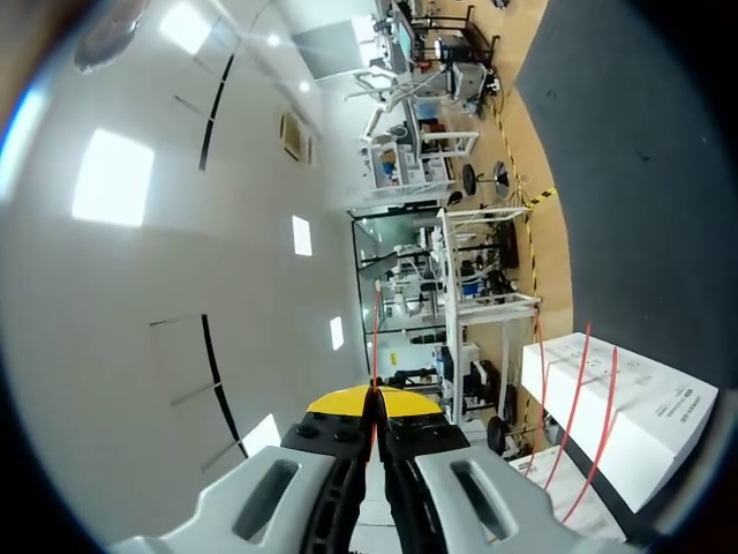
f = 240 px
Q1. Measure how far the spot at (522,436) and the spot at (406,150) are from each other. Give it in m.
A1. 4.634 meters.

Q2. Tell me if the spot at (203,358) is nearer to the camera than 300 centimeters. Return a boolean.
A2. True

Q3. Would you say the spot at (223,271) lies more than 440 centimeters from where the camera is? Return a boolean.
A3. False

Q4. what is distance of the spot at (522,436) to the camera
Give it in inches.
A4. 66.4 inches.

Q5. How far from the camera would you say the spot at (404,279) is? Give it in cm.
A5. 295.4 centimeters.

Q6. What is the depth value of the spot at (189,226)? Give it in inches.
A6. 58.0 inches.

